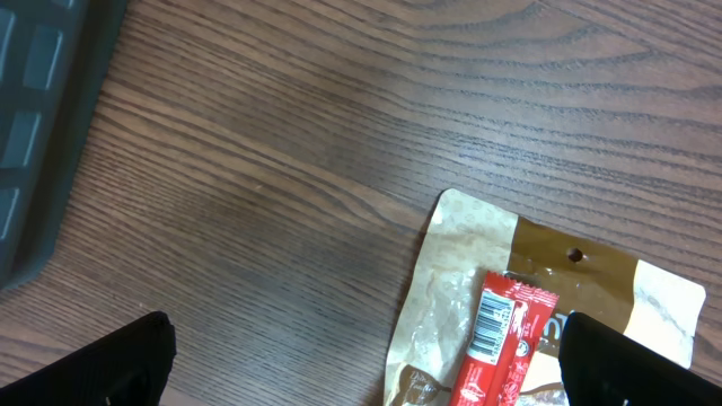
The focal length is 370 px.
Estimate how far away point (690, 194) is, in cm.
19.3
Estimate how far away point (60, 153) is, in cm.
18.3
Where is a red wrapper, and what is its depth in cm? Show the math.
Position in the image: (514, 305)
Opposite edges: (471, 339), (530, 358)
Size in the image = √((530 − 471)² + (358 − 339)²) = 62 px
Real size ≈ 2.9 cm
Depth = focal length × real size / size in the image = 370 × 2.9 / 62 = 17.3 cm
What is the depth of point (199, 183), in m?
0.206
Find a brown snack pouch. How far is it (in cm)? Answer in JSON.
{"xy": [480, 240], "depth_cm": 19.3}
